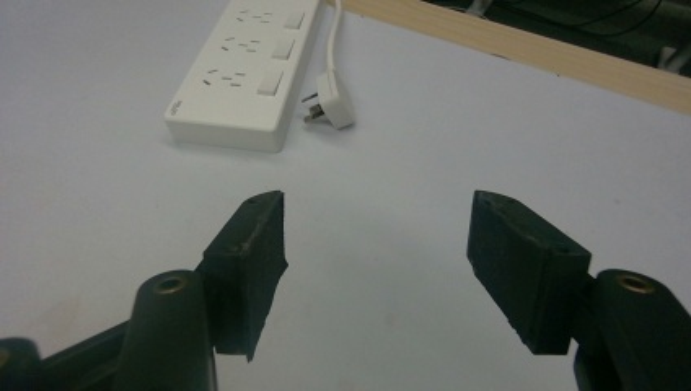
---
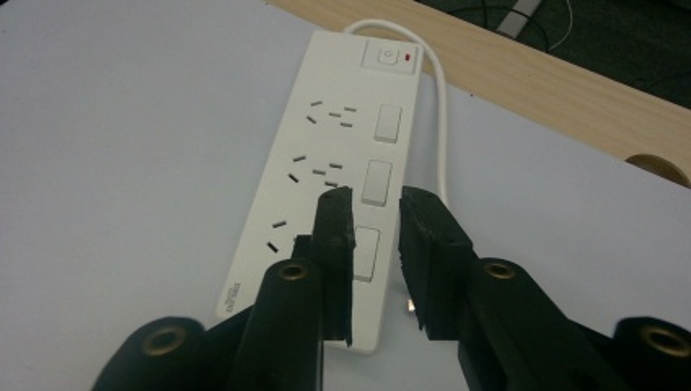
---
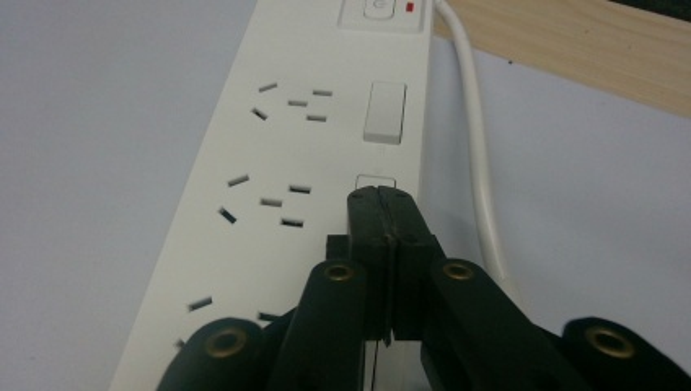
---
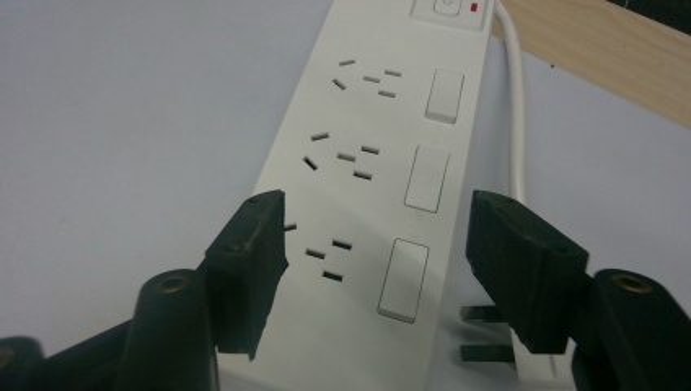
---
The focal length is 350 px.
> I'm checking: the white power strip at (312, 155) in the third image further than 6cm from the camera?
yes
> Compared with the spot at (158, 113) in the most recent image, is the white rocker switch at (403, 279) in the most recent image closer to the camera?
yes
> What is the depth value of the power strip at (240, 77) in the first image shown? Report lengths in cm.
Approximately 28.3cm.
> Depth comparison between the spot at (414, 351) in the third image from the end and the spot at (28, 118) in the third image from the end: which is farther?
The spot at (28, 118) in the third image from the end, it's more distant.
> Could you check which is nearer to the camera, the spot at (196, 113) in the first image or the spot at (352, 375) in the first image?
The spot at (352, 375) in the first image.
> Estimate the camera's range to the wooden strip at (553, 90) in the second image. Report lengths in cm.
That's 27.9cm.
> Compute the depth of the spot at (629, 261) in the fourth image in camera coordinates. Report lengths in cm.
Its depth is about 15.6cm.
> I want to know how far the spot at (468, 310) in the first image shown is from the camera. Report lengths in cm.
About 20.5cm.
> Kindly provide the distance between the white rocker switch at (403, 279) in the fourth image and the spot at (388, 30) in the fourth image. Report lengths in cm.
Roughly 12.7cm.
